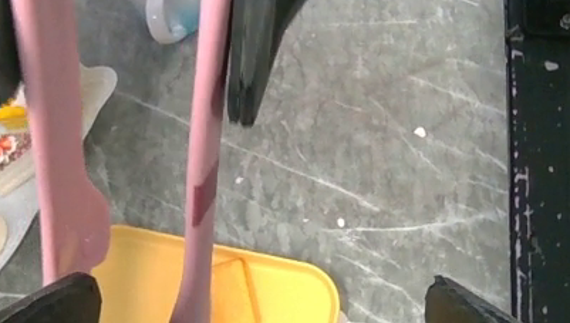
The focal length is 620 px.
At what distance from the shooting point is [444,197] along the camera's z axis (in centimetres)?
50.3

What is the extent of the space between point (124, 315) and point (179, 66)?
0.787 feet

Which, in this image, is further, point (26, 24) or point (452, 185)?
point (452, 185)

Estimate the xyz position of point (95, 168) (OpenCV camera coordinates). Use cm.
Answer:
(-16.9, 0.7, 54.9)

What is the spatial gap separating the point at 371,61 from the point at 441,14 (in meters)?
0.083

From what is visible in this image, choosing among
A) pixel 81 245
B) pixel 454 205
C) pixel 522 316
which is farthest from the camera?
pixel 454 205

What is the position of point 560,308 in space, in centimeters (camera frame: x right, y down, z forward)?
(20.7, 11.0, 45.0)

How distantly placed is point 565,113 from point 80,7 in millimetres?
473

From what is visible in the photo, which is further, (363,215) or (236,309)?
(363,215)

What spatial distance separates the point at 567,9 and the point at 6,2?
543mm

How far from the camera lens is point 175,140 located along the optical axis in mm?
554

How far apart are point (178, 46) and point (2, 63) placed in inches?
19.26

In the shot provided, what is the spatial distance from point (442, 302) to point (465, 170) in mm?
396

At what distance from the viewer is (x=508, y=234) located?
483 mm

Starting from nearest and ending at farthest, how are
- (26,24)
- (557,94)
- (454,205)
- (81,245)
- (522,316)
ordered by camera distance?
(26,24) < (81,245) < (522,316) < (454,205) < (557,94)

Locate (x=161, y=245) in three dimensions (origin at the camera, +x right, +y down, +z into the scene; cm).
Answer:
(-10.2, 7.0, 50.5)

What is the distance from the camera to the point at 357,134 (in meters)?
0.538

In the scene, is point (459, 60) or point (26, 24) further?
point (459, 60)

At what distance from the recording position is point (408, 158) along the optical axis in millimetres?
522

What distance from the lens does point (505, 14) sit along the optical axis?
579mm

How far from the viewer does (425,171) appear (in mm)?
515

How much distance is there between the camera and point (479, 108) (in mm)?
537

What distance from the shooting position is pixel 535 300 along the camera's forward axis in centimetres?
45.5
